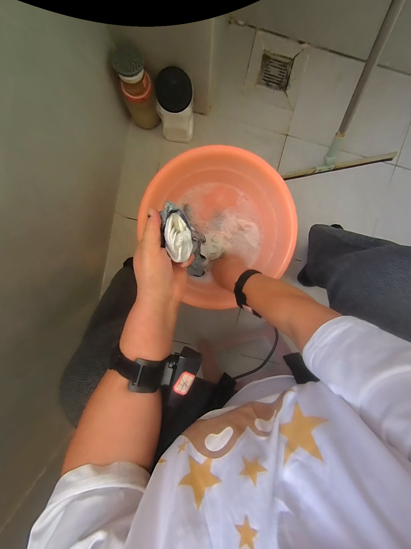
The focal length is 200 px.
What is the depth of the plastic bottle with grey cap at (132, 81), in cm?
55.9
